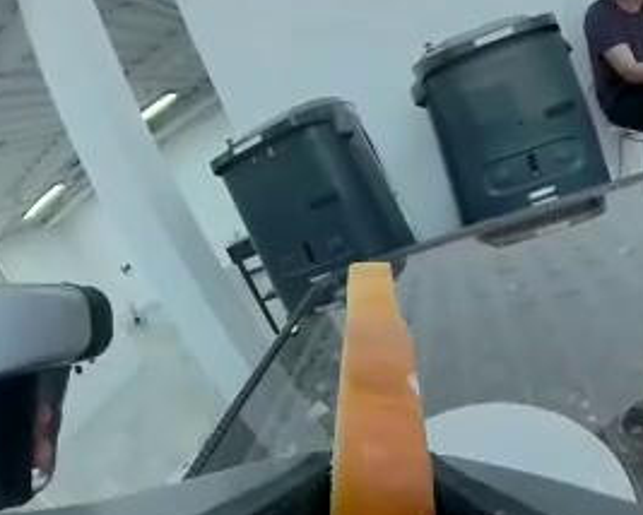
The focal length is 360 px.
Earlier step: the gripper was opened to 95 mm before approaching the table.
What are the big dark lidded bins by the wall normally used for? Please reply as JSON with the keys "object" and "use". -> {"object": "bin", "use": "holding waste or recycling"}
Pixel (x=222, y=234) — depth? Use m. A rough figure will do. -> 4.7
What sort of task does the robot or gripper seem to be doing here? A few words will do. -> Handling an orange item at a table
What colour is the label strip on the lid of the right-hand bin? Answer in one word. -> White
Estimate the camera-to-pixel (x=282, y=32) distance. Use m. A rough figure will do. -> 1.9
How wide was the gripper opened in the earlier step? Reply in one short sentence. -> The gripper was opened to 95 mm.
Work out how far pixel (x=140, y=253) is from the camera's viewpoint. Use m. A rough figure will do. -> 1.4
